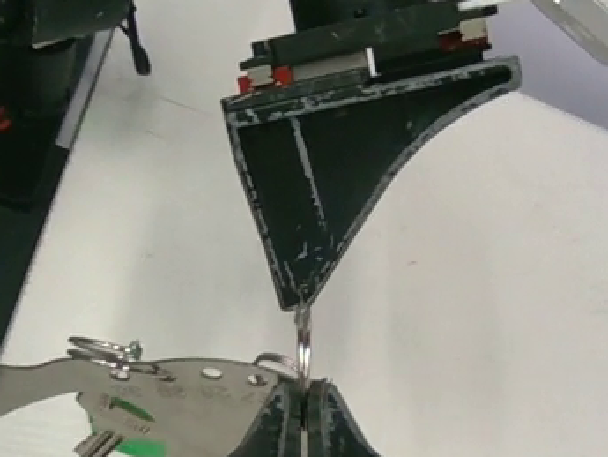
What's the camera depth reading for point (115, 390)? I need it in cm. Roughly 44.5 centimeters
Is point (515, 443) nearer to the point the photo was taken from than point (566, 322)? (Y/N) Y
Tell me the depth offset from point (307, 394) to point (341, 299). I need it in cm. Roughly 42.3 centimeters
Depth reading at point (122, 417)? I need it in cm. Roughly 44.0 centimeters
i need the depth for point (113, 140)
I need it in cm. Roughly 56.4 centimeters
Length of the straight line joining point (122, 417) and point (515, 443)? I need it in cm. Roughly 28.1 centimeters
